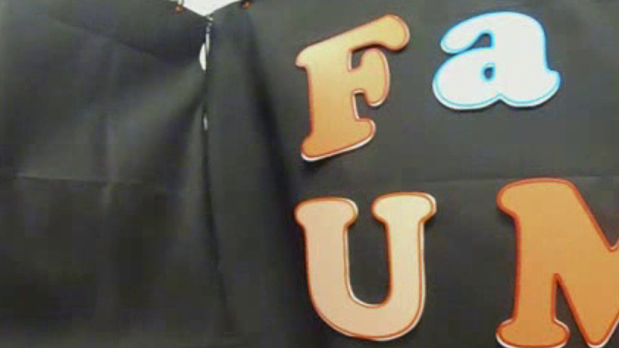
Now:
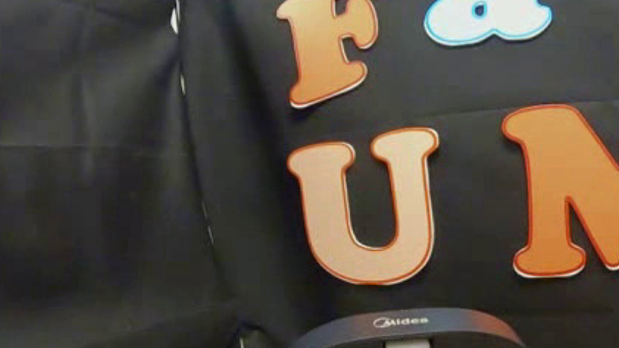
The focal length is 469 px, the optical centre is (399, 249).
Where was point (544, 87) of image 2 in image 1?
[545, 157]
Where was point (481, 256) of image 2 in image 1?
[469, 322]
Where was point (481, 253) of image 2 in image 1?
[469, 319]
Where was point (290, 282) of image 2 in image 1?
[290, 326]
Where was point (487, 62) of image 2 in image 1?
[491, 128]
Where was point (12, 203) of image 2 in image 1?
[30, 234]
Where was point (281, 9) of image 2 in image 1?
[300, 57]
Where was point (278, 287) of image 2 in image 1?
[279, 329]
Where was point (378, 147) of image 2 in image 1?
[379, 208]
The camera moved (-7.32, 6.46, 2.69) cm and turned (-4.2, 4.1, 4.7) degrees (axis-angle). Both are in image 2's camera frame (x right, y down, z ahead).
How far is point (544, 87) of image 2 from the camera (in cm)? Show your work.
In image 1: (545, 157)
Lens distortion: too large to triangulate
Depth by eye: about 75.0 cm
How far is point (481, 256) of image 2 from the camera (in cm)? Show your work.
In image 1: (469, 322)
Lens distortion: too large to triangulate
Depth by eye: about 82.4 cm
